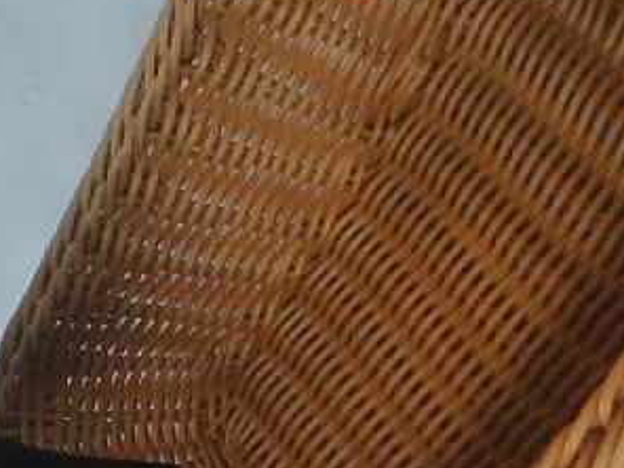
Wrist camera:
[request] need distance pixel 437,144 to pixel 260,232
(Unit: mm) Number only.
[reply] 65
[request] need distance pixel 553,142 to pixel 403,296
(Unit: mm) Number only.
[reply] 70
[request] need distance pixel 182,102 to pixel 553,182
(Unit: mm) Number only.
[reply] 109
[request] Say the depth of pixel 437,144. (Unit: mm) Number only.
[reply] 338
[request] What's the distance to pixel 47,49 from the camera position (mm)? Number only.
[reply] 497
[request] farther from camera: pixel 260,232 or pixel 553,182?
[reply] pixel 260,232
